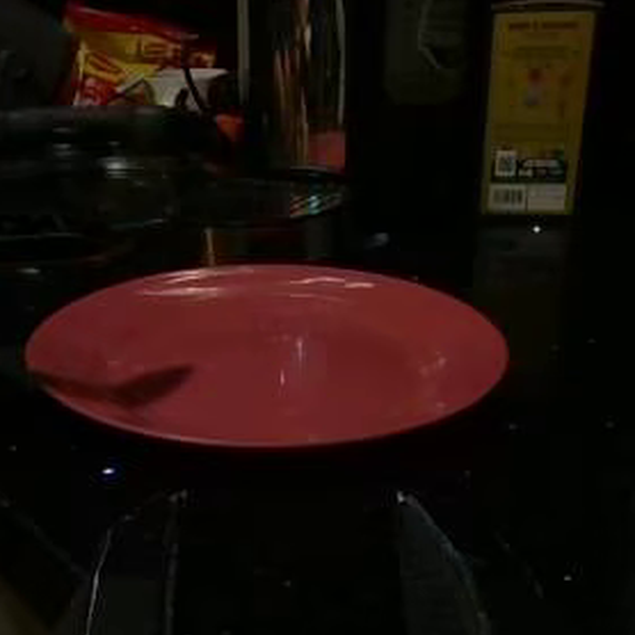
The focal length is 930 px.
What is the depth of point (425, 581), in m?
0.10
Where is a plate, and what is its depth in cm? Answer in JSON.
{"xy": [261, 355], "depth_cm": 44.7}
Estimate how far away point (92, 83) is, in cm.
93.5
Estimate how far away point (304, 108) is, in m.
0.61
